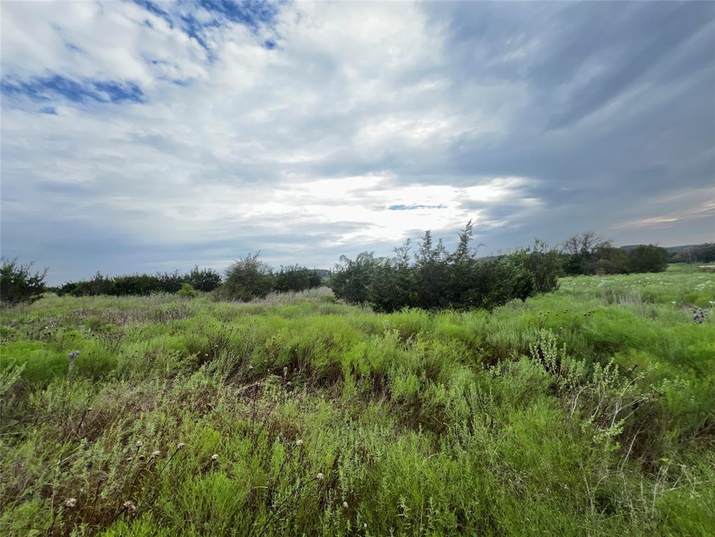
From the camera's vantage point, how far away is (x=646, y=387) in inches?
129

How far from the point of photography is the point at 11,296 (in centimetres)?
1157

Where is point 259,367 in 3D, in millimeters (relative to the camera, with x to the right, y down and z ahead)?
(-1422, 1432, 4484)

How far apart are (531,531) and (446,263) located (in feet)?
27.4

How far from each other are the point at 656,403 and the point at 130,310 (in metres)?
12.4

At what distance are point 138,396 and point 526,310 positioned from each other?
8.13 metres

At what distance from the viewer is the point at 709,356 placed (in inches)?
144

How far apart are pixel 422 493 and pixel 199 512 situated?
127 centimetres

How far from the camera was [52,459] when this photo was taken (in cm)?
201

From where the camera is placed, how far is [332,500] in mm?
1793

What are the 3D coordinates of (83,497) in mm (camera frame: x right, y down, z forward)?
(-1638, 1367, 1850)

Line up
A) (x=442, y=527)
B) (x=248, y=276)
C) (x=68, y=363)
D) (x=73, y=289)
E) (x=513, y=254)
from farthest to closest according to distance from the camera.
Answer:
(x=73, y=289), (x=248, y=276), (x=513, y=254), (x=68, y=363), (x=442, y=527)

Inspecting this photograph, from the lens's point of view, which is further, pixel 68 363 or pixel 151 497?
pixel 68 363

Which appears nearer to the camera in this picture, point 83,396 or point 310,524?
point 310,524

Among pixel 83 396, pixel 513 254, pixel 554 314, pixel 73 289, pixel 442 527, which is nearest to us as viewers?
pixel 442 527

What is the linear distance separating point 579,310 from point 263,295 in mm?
16284

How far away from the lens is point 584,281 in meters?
24.3

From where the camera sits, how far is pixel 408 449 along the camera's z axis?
235 cm

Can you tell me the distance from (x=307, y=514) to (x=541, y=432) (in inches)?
70.0

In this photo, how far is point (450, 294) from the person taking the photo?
9203mm

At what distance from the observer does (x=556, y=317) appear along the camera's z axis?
571cm

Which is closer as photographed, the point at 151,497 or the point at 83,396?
the point at 151,497

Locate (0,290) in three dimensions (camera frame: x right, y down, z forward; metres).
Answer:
(-13.03, 0.80, 11.29)
